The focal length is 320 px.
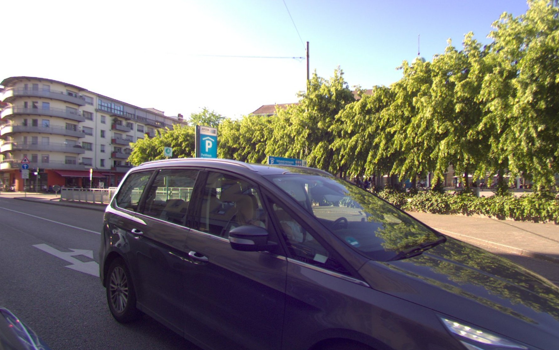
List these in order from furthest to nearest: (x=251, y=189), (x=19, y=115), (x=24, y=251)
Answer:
(x=19, y=115), (x=24, y=251), (x=251, y=189)

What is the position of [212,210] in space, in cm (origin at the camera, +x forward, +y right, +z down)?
(428, -91, 47)

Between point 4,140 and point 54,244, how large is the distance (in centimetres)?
6804

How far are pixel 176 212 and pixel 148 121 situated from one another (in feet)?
256

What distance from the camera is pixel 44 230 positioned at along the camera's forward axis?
34.0 ft

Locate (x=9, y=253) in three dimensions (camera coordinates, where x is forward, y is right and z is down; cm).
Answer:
(676, -584, 165)

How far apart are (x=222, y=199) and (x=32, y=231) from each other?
1037cm

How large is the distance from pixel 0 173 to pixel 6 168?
11810mm

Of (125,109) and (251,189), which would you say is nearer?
(251,189)

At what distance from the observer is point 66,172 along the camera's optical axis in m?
54.2

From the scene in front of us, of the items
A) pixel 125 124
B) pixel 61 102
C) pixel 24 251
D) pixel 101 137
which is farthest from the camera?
pixel 125 124

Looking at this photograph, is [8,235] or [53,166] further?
[53,166]

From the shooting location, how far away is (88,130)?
194 ft

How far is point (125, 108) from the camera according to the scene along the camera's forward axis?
67908 millimetres

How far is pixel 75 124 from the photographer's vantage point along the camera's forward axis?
56228mm

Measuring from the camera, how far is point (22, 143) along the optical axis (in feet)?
168

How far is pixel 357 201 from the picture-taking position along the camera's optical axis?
3157mm

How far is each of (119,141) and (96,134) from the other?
4.73 metres

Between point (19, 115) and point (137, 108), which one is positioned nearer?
point (19, 115)

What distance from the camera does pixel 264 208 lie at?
4.43 m

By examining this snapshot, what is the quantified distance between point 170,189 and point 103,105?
71.7m

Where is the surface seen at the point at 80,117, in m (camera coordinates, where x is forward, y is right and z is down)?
(55.69, -35.31, -9.79)

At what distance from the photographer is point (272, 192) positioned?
2.86m
